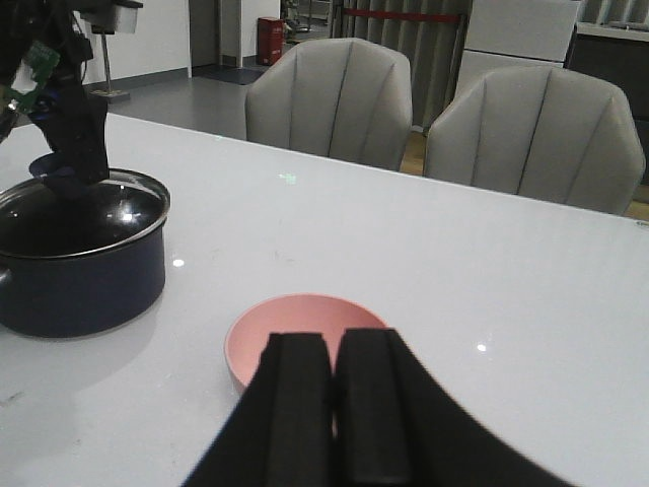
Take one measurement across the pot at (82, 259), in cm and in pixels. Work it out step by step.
True size ≈ 13.5 cm
Opposite edges: (85, 194), (85, 334)
Size in the image = 334 - 194 = 140 px
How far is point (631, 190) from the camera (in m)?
1.093
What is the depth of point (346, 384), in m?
0.094
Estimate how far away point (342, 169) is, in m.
0.923
